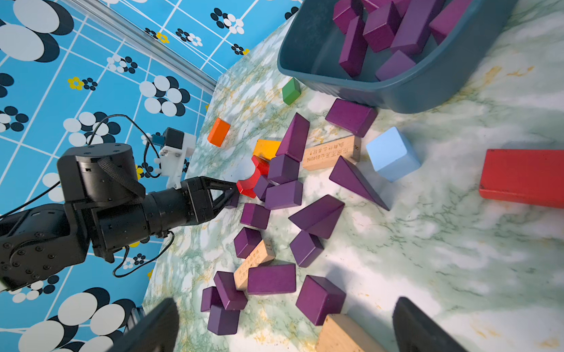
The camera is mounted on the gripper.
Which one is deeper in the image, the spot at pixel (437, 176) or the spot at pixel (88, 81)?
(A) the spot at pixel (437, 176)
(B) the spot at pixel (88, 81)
B
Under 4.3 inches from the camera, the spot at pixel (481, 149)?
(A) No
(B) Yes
A
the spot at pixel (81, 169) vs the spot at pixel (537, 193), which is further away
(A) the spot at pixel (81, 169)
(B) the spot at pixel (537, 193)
A
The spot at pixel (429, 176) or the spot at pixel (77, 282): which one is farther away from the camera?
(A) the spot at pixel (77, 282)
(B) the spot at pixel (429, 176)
A
